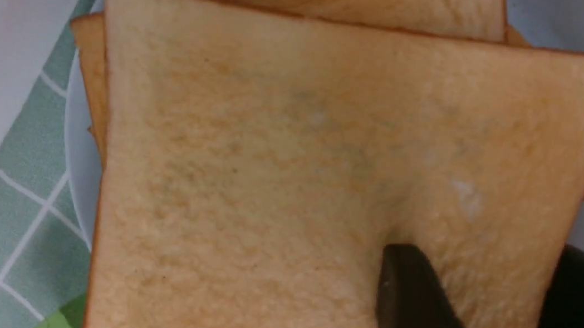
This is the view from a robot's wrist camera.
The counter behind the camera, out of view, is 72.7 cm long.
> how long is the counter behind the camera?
The counter is 72.7 cm long.
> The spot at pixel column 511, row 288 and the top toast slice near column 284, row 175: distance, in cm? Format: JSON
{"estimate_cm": 5.0}
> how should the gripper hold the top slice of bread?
Lightly by the edges, without squeezing
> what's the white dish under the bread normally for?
It's normally used for serving or holding food.
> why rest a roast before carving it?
Resting helps the meat hold on to its juices when it's cut.
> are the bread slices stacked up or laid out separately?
They're stacked, with the top slice overlapping the others.
